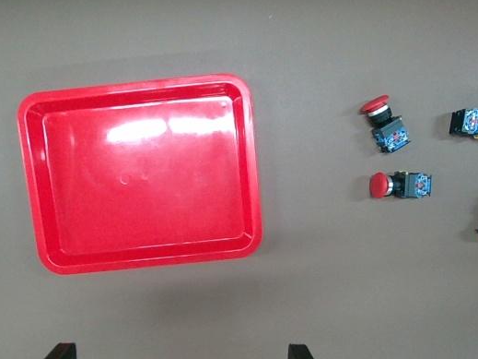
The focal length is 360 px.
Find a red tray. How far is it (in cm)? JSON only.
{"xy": [143, 175], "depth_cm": 53.8}
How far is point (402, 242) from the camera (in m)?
0.56
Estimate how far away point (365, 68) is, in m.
0.52
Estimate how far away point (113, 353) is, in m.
0.57
